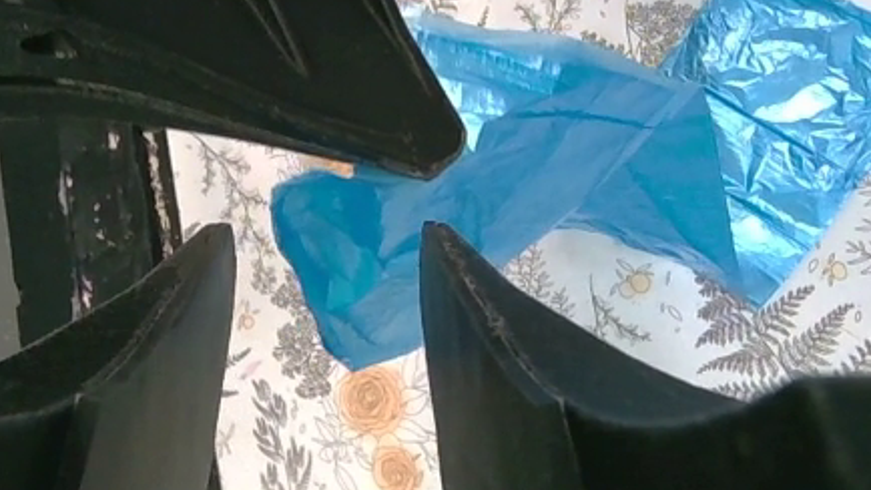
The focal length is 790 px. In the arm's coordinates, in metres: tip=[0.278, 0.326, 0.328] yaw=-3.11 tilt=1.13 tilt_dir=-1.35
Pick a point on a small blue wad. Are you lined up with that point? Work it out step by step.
Small blue wad: at (811, 85)
Spot straight below the gripper: (380, 253)
Gap right in the image ≈ 0.140 m
Gap up in the image ≈ 0.100 m
Image right, in the arm's axes = (cos(yaw), sin(yaw)) = (cos(-3.11), sin(-3.11)) = (-1.000, -0.032)
Image up, in the arm's axes = (-sin(yaw), cos(yaw)) = (0.032, -1.000)
Move = gap right × image right + gap up × image up = 0.140 × (-1.000, -0.032) + 0.100 × (0.032, -1.000) = (-0.137, -0.104) m
Goal = tip + move = (0.278, 0.326) + (-0.137, -0.104) = (0.141, 0.222) m
Length of the move = √((-0.137)² + (-0.104)²) = 0.172 m
Lined up (within 0.02 m)? 0.172 ≥ 0.02, so no
